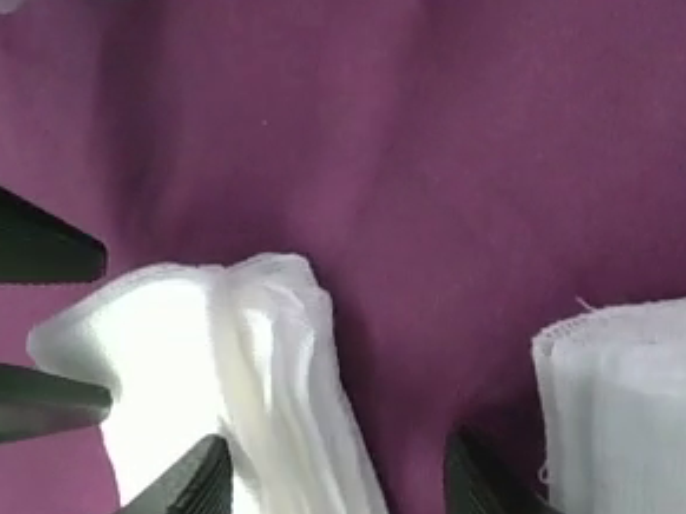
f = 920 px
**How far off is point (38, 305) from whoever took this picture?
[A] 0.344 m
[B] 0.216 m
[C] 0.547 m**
B

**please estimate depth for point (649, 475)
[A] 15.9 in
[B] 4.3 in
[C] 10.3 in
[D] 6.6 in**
B

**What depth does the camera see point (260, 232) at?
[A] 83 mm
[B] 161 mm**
B

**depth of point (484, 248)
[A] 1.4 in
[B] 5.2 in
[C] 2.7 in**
B

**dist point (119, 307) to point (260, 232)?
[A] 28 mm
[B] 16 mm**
A

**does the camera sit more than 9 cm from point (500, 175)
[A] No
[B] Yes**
B

